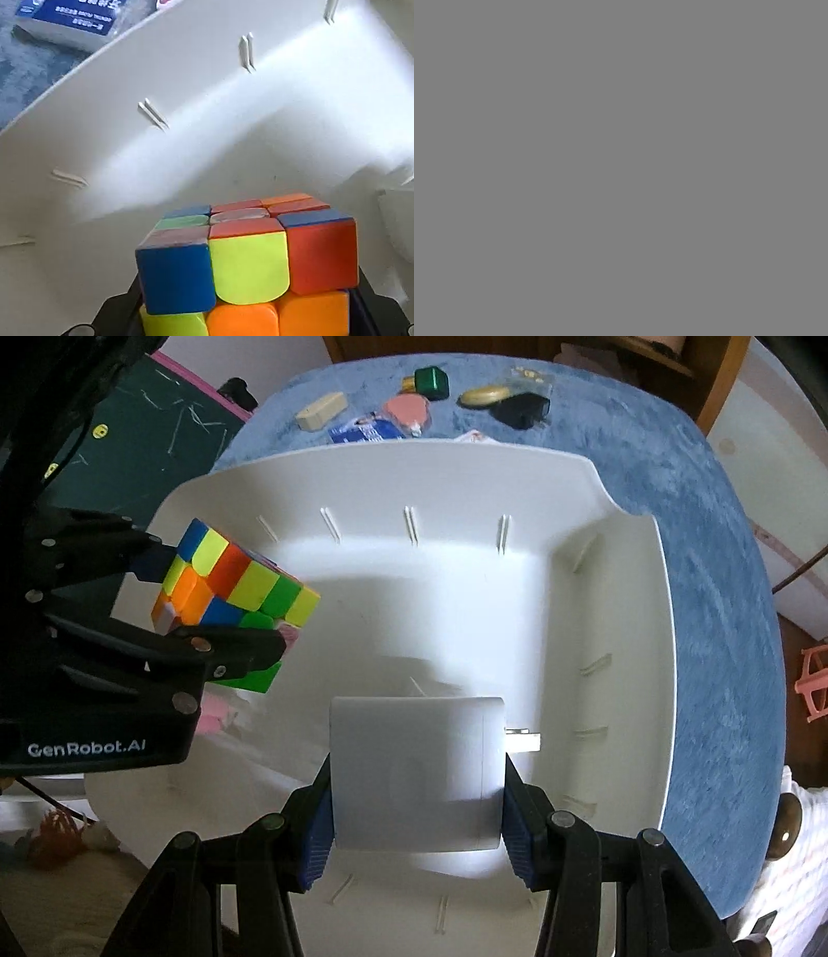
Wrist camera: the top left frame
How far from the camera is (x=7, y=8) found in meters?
0.226

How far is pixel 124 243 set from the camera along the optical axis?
193mm

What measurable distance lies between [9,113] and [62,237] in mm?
94

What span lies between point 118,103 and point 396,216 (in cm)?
14.6

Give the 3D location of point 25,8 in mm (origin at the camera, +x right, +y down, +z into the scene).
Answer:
(-119, -101, 187)

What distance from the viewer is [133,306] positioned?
0.092 metres

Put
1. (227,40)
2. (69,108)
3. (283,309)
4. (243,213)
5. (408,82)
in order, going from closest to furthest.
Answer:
(283,309)
(243,213)
(69,108)
(227,40)
(408,82)

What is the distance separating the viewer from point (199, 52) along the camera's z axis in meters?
0.154

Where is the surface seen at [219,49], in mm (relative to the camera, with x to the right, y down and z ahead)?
(5, -56, 160)

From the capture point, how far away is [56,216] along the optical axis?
19.9cm

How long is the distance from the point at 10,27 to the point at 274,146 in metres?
0.212

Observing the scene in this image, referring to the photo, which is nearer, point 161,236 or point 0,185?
point 161,236

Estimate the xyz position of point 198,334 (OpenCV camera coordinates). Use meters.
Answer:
(-0.003, 0.043, 0.084)

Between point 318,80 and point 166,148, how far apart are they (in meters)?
0.095

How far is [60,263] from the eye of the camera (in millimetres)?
196

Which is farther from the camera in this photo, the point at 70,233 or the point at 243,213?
the point at 70,233

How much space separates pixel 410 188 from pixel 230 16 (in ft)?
0.413

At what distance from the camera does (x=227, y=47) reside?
16.3 centimetres

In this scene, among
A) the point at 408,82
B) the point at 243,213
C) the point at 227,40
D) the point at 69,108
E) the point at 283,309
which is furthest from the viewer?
the point at 408,82

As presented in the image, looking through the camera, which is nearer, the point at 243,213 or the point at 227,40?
the point at 243,213

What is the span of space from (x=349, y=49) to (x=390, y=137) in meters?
0.058

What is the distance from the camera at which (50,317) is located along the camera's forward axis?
0.595 ft

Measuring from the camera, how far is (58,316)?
18.8cm
